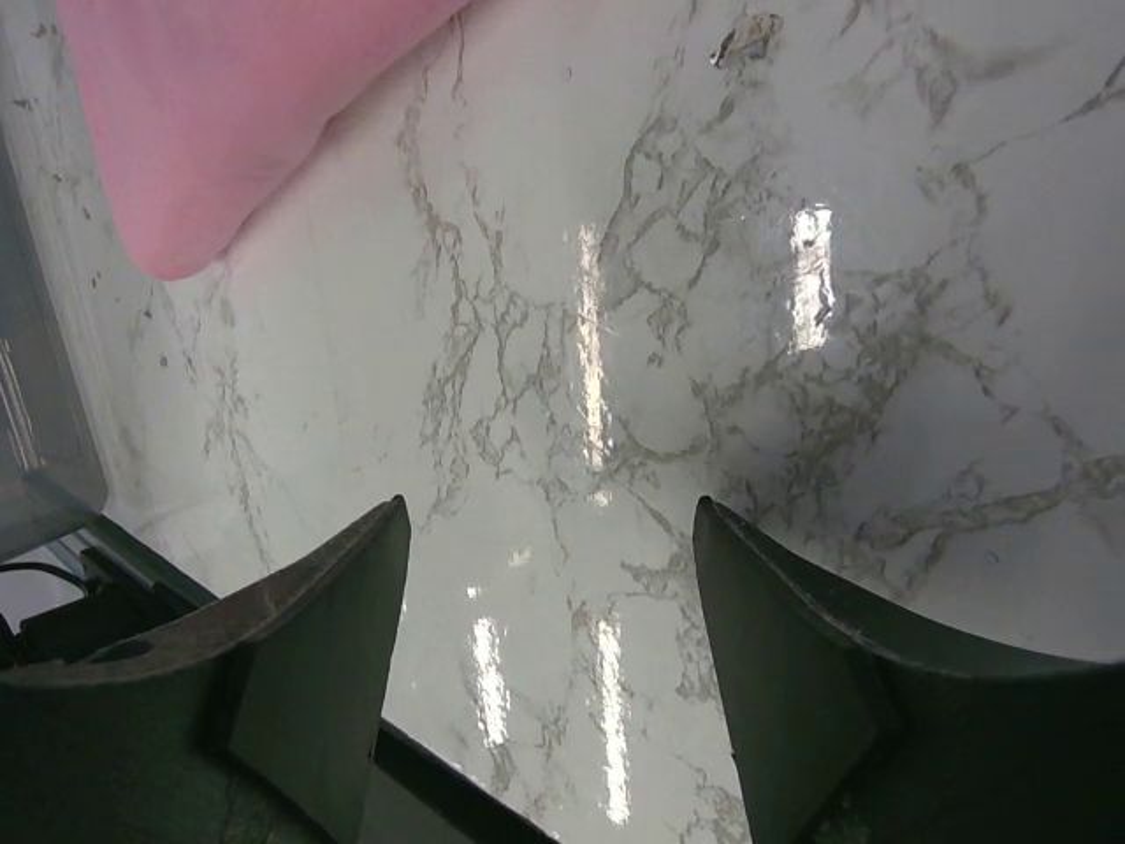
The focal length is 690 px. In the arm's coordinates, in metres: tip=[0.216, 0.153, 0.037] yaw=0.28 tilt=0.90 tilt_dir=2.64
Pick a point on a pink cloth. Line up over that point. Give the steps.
Pink cloth: at (208, 95)
Spot straight below the gripper: (627, 484)
Error right in the image ~ -0.111 m
Error up in the image ~ 0.095 m
Image right, in the arm's axes = (cos(yaw), sin(yaw)) = (cos(0.28), sin(0.28)) = (0.961, 0.276)
Image up, in the arm's axes = (-sin(yaw), cos(yaw)) = (-0.276, 0.961)
Move = error right * image right + error up * image up = -0.111 * (0.961, 0.276) + 0.095 * (-0.276, 0.961) = (-0.133, 0.061) m
Target = tip + move = (0.216, 0.153) + (-0.133, 0.061) = (0.083, 0.214) m
Length of the move = sqrt((-0.133)**2 + 0.061**2) = 0.146 m
Already lined up (within 0.02 m)? 0.146 >= 0.02, so no
